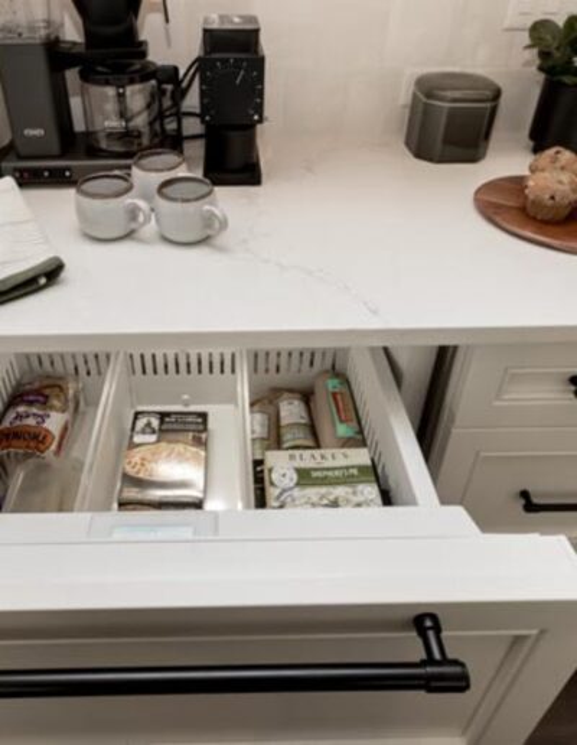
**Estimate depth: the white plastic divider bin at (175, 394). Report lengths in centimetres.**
148cm

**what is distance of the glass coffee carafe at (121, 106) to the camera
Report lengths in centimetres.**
133cm

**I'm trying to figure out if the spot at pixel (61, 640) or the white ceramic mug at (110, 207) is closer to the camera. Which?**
The spot at pixel (61, 640)

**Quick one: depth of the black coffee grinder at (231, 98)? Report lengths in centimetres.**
132cm

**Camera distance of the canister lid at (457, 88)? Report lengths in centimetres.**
147cm

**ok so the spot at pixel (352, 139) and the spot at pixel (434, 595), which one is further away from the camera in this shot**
The spot at pixel (352, 139)

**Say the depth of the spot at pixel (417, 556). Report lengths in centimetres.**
93cm

